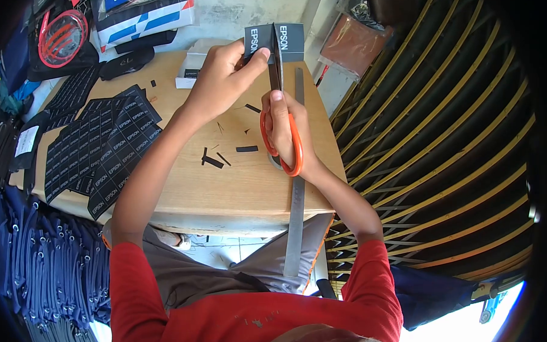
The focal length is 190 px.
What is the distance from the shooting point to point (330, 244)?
106.4 cm

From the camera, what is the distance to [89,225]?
56.4 cm

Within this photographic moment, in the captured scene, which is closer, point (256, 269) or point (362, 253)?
point (362, 253)

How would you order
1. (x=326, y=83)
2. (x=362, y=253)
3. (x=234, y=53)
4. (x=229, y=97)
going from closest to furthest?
1. (x=234, y=53)
2. (x=229, y=97)
3. (x=362, y=253)
4. (x=326, y=83)

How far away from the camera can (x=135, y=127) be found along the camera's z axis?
33.1cm

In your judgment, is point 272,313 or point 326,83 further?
point 326,83

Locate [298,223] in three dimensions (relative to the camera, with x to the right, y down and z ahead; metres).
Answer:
(0.046, 0.094, 0.327)

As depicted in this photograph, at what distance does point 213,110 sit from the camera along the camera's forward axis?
0.203 m

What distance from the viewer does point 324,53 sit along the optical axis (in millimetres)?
552

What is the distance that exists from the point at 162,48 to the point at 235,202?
2.211 feet

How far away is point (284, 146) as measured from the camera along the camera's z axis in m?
0.237

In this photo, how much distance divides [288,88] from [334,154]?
0.234m

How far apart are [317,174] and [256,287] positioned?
1.062ft

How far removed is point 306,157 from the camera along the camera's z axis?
0.260 metres

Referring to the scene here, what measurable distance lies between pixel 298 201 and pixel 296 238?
70 mm

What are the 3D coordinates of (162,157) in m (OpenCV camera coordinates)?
(-0.143, -0.018, 0.210)

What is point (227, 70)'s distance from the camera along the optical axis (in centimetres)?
17.5

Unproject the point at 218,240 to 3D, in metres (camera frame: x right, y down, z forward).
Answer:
(-0.302, 0.388, 0.952)

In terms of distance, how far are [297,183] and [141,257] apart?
30.7cm

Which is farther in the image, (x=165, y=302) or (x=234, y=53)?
(x=165, y=302)

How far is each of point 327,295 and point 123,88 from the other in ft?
2.840

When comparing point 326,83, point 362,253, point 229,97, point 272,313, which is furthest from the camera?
point 326,83

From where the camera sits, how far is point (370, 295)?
207mm
